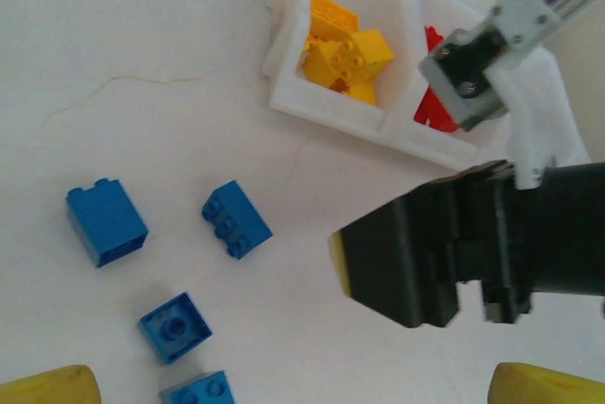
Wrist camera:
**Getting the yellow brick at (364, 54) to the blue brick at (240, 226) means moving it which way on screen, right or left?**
Left

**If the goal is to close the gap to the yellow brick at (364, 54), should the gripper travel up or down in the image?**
Up

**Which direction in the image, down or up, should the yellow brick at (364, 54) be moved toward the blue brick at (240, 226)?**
Down

